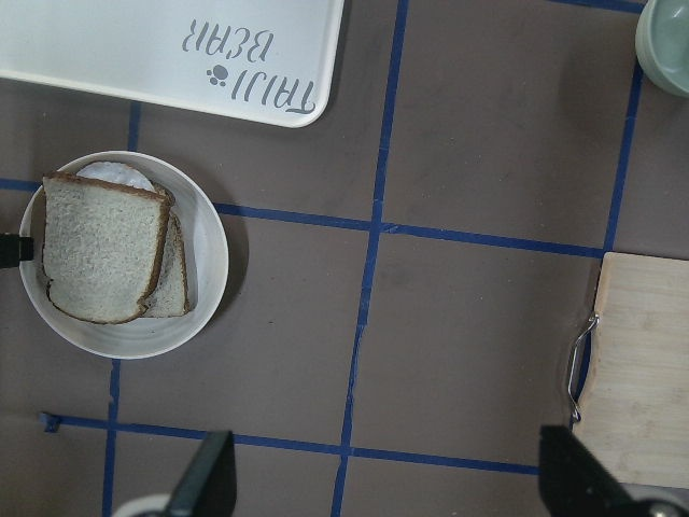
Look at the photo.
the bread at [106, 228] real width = 0.107 m
